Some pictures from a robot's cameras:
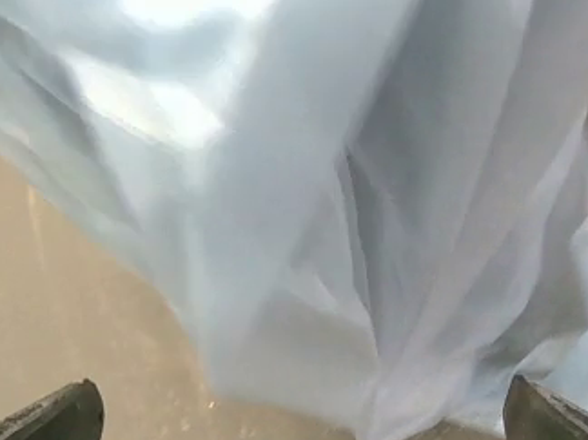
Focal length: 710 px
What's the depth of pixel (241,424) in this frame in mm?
Maybe 303mm.
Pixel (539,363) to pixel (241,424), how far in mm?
roughly 129mm
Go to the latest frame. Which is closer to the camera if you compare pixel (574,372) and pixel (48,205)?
Pixel (574,372) is the nearer one.
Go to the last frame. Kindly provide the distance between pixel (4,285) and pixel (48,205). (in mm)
Around 42mm, point to point.
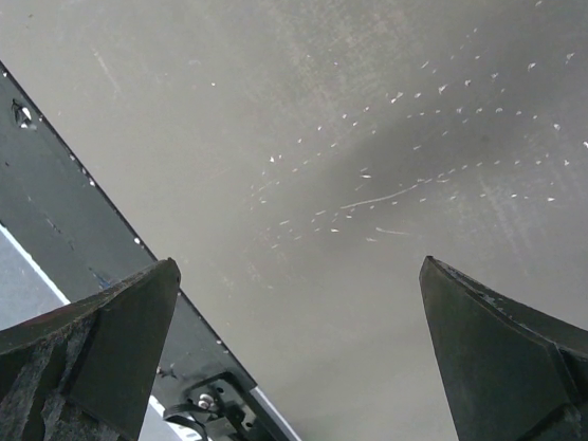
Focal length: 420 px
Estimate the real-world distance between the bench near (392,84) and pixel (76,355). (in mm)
Somewhere around 179mm.
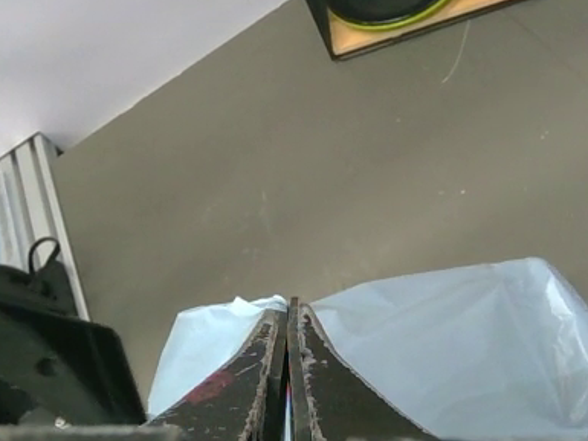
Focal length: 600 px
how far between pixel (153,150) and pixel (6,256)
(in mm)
They're about 214mm apart.
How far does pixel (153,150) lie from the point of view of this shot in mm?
Maybe 697mm.
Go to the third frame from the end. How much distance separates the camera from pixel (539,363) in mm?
Roughly 287mm from the viewpoint.
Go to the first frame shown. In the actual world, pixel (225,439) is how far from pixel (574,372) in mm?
Roughly 151mm in a straight line.
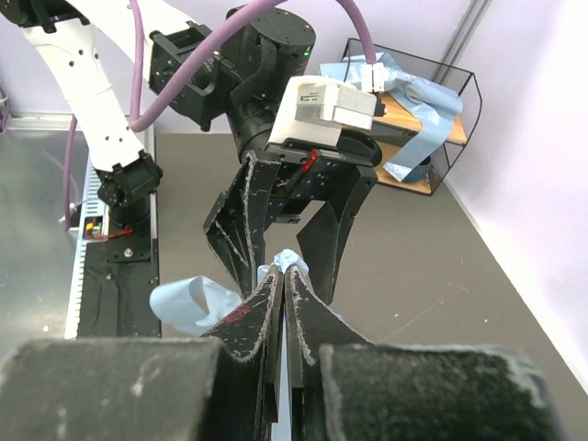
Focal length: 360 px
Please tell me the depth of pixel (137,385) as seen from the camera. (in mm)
31mm from the camera.
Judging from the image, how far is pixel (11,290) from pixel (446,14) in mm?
The distance is about 1021mm.
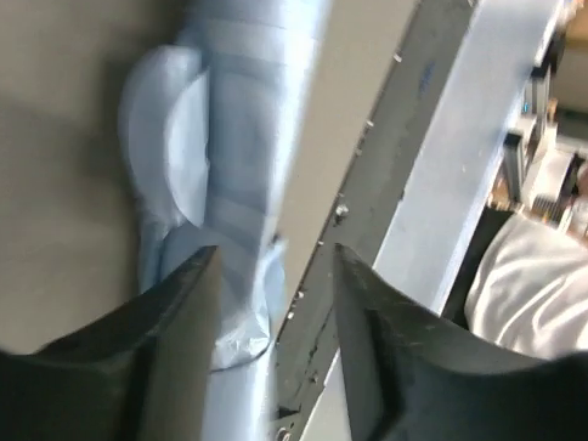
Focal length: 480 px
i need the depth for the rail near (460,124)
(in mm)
It's about 536mm away.
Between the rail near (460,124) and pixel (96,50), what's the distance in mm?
approx 465mm
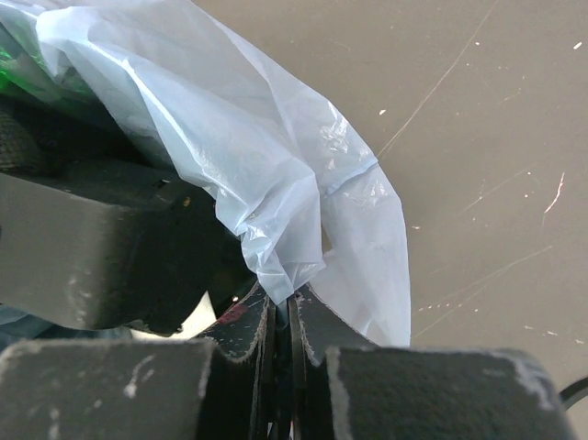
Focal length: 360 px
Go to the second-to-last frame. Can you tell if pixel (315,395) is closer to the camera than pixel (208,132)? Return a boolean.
false
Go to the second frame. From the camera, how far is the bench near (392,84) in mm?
205mm, roughly.
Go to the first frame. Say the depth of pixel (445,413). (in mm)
Looks like 288mm.
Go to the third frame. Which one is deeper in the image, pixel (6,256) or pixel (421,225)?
Farther: pixel (6,256)
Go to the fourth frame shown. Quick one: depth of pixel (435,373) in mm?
Depth: 32mm.
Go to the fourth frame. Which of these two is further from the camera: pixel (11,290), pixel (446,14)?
Pixel (446,14).
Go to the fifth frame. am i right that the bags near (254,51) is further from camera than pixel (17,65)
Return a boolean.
true
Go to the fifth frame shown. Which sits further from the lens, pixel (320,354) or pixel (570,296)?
Pixel (570,296) is the more distant one.
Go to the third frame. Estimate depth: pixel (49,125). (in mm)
Maybe 774mm.
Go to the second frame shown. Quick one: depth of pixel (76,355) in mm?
Looks like 86mm.
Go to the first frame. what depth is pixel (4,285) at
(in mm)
The camera is 331mm from pixel (4,285).
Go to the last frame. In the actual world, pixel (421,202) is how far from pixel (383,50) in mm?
roughly 146mm
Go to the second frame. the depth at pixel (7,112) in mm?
The camera is 307mm from pixel (7,112).
